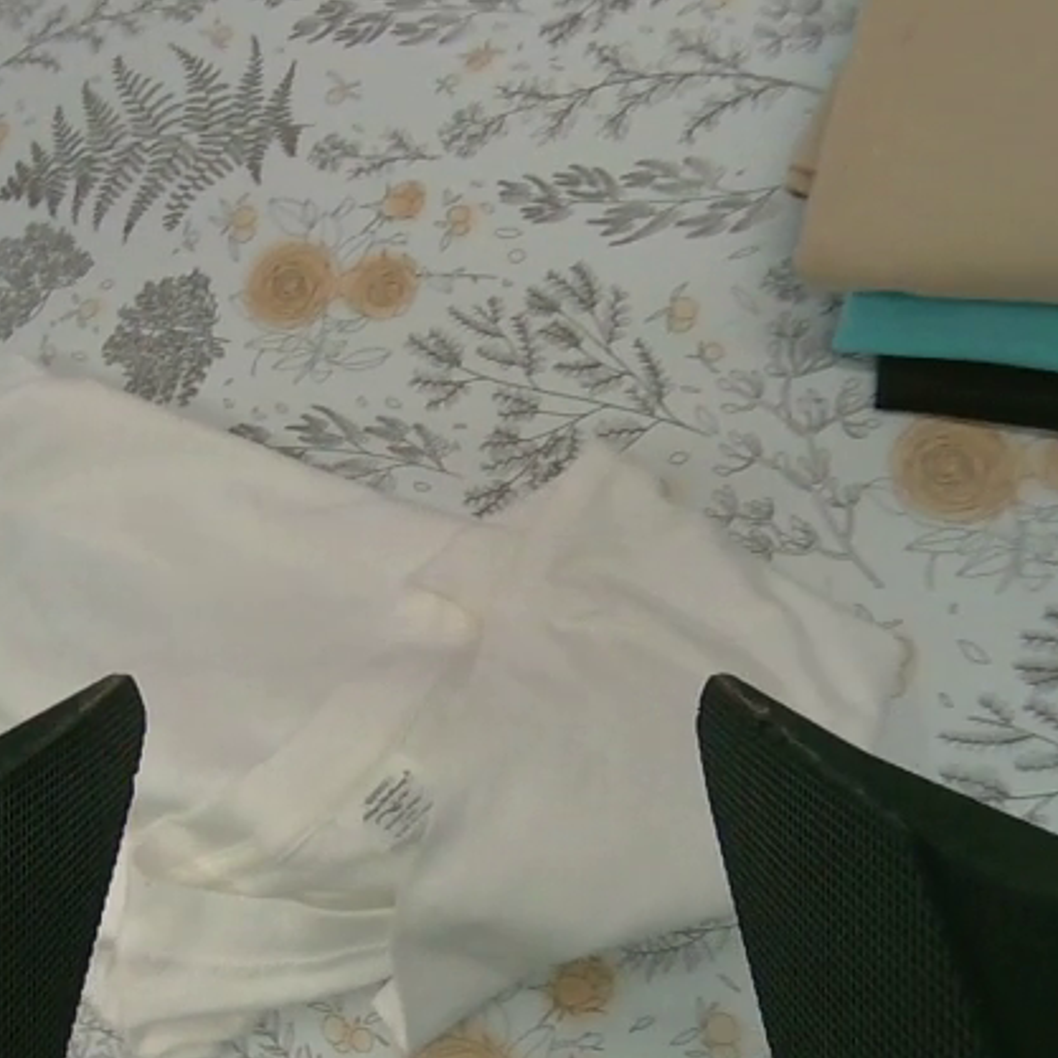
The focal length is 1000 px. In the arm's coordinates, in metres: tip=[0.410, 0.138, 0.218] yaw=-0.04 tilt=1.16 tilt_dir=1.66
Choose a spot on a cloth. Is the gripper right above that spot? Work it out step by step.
Cloth: pixel (1031, 140)
Going straight down, the gripper lands at: (588, 779)
Gap right in the picture: about 0.136 m
Gap up in the picture: about 0.163 m
Picture right, in the arm's axes = (cos(yaw), sin(yaw)) = (cos(-0.04), sin(-0.04)) = (0.999, -0.040)
Picture up, in the arm's axes = (-sin(yaw), cos(yaw)) = (0.040, 0.999)
Move = gap right * picture right + gap up * picture up = 0.136 * (0.999, -0.040) + 0.163 * (0.040, 0.999) = (0.142, 0.157) m
New position = tip + move = (0.410, 0.138) + (0.142, 0.157) = (0.552, 0.295) m
Distance to move = sqrt(0.142^2 + 0.157^2) = 0.212 m
Lined up (within 0.02 m)? 0.212 >= 0.02, so no
